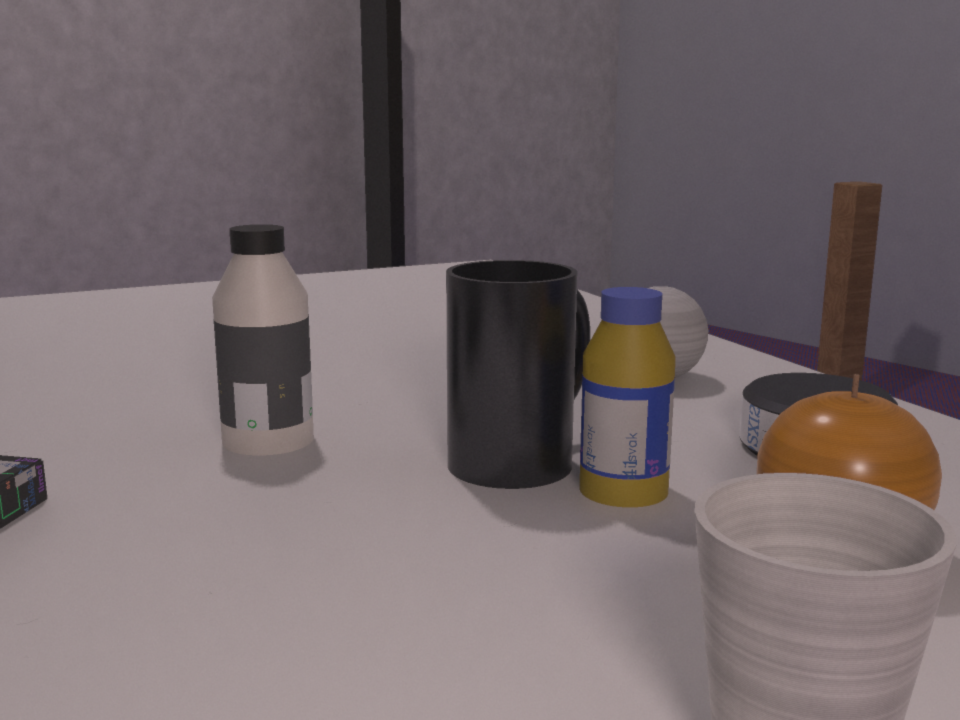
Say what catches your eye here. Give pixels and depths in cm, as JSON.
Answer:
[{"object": "mug", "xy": [513, 371], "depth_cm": 51.7}]

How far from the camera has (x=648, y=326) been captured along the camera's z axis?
497mm

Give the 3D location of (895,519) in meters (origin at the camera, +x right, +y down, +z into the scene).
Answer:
(0.127, 0.049, 0.311)

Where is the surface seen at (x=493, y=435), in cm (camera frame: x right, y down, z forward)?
(0.7, 3.9, 52.7)

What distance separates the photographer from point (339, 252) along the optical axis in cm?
370.0

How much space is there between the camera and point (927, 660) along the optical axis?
376 mm

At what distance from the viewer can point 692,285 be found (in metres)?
4.405

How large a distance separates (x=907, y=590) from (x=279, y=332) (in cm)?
38.2

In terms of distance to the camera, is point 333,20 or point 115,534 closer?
point 115,534

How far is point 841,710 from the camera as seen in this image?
0.277 m

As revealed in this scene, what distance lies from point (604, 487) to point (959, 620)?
171 mm

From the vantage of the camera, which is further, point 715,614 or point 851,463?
point 851,463

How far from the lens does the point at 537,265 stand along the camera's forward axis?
566 millimetres

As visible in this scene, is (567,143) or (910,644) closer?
(910,644)

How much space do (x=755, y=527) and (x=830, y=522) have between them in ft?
0.078

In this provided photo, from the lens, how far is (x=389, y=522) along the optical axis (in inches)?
19.39

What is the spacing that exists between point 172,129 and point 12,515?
290.4 centimetres

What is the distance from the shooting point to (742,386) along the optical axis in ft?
2.347
